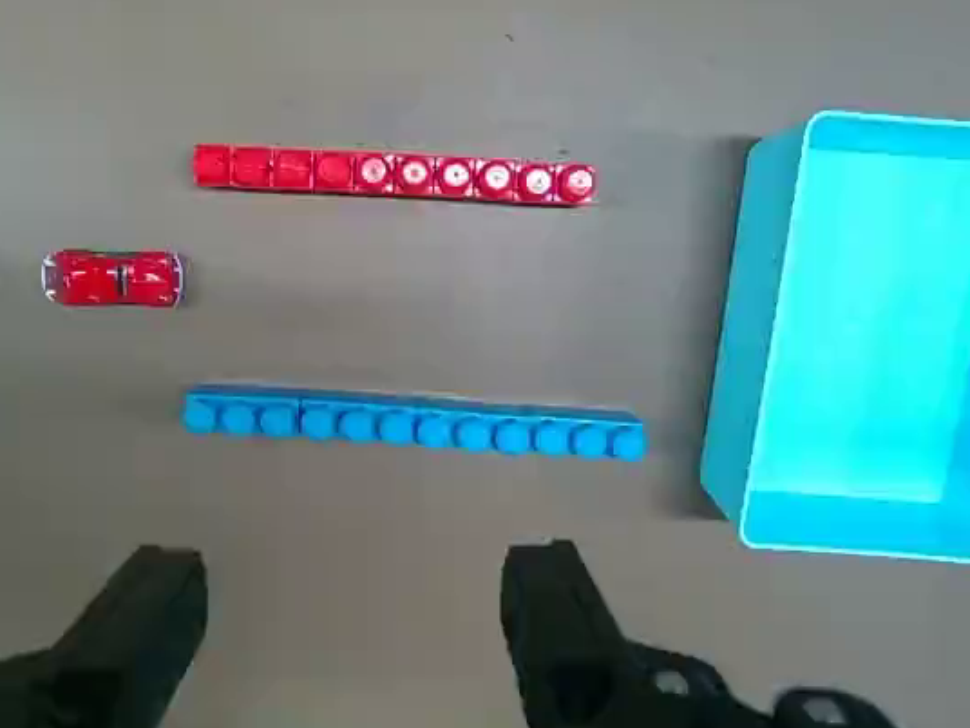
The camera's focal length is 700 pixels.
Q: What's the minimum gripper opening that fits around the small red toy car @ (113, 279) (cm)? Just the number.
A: 4
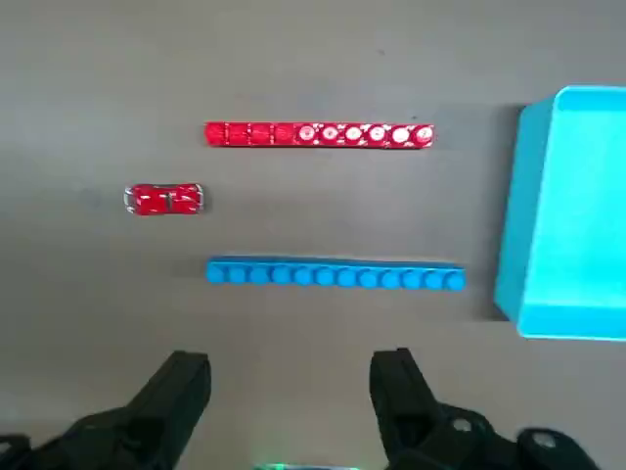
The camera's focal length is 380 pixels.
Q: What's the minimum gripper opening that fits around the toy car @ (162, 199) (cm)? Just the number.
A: 4
